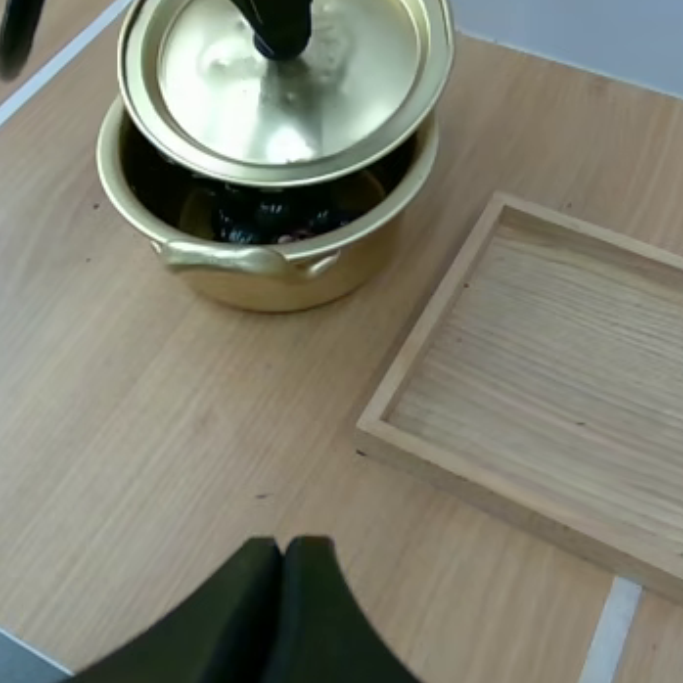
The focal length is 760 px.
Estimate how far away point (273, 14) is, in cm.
29.9
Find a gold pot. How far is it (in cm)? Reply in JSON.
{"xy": [265, 278], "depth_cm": 34.6}
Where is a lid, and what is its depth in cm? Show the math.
Location: (243, 118)
Edges: (126, 103), (449, 15)
Size in the image = sqrt((449 - 126)^2 + (103 - 15)^2) = 335 px
Physical size: about 15.5 cm
Distance from the camera = focal length * physical size / size in the image = 760 * 15.5 / 335 = 35.2 cm
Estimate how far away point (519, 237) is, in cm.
41.1
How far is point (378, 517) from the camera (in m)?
0.341
